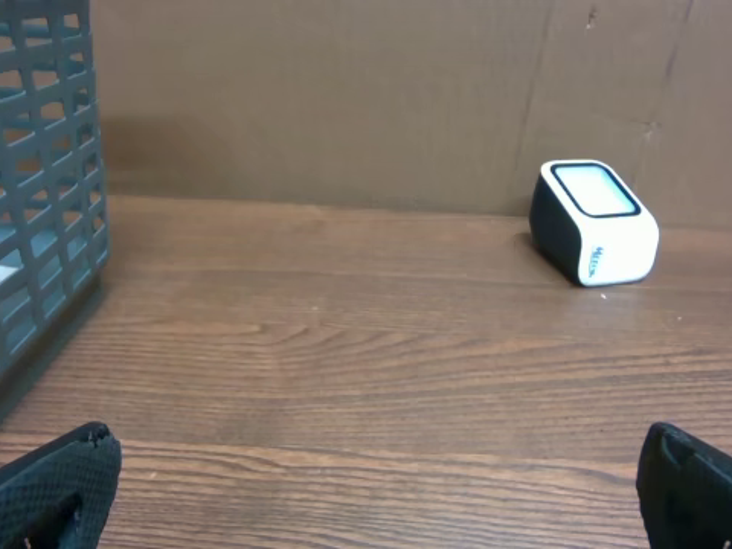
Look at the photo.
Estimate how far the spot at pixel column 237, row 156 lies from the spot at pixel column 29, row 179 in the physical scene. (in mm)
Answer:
340 millimeters or so.
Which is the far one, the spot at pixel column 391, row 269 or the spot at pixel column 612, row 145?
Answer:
The spot at pixel column 612, row 145 is farther.
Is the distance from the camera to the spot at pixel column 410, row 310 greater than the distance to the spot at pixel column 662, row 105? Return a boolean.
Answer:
False
